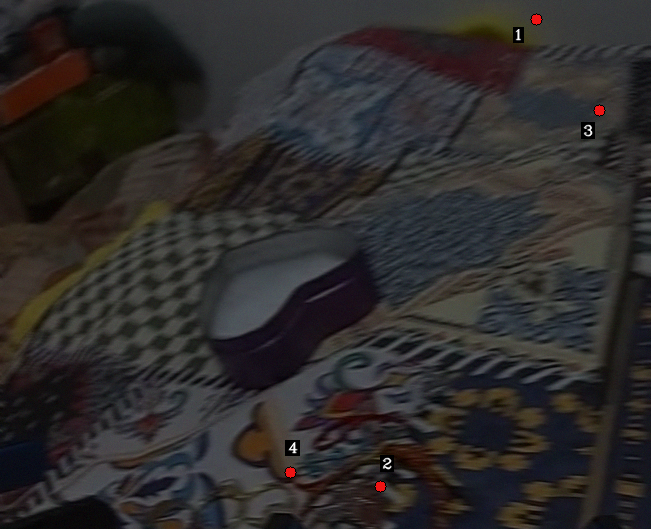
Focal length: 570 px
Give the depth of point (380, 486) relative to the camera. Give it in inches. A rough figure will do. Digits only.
7
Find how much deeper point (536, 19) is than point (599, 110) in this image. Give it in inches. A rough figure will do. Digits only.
26
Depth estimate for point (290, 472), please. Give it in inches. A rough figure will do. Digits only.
8
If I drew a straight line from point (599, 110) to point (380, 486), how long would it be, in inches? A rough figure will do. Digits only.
24
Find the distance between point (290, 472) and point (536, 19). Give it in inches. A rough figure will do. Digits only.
55
